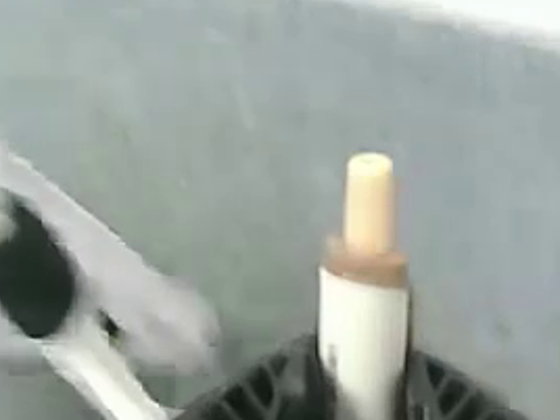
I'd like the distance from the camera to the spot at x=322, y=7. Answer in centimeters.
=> 55.1
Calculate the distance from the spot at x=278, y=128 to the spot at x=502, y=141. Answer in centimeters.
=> 11.5
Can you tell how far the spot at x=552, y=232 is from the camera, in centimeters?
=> 42.0
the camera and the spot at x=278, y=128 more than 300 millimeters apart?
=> yes
